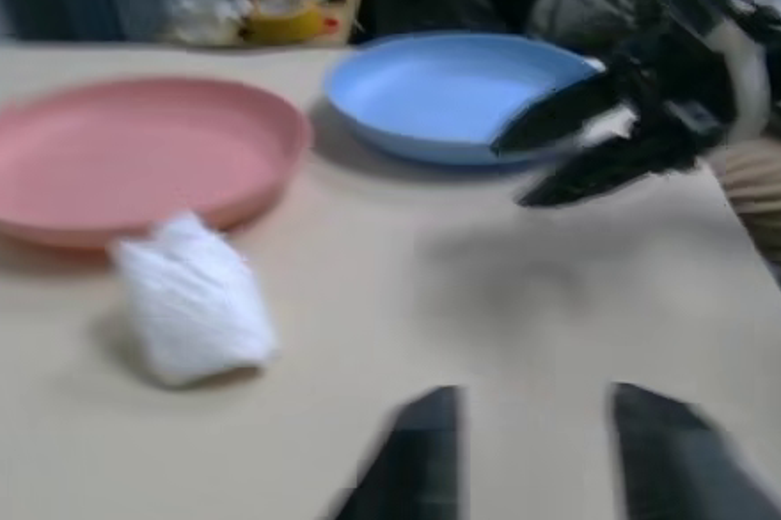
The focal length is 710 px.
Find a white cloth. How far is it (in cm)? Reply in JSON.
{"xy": [199, 315], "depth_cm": 26.6}
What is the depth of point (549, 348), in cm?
28.9
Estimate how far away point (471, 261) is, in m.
0.334
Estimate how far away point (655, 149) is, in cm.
30.6
